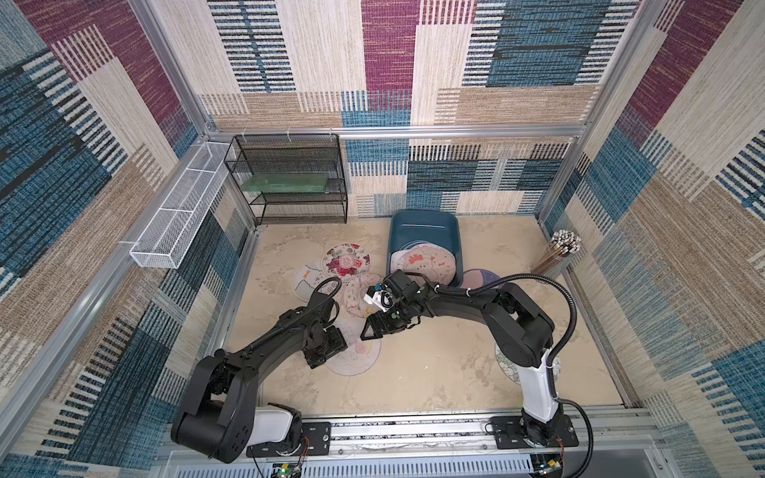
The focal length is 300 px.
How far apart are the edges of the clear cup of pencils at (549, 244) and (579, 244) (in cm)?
8.2
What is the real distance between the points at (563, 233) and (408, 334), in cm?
57.0
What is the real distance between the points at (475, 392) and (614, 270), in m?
0.542
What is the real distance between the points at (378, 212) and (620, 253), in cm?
81.8
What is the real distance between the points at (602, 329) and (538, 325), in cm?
56.8
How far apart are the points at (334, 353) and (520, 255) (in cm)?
75.5
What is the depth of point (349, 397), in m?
0.815
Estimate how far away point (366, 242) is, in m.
1.159
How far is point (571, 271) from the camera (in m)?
1.093
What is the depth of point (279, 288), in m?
1.037
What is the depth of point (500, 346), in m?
0.551
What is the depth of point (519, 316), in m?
0.571
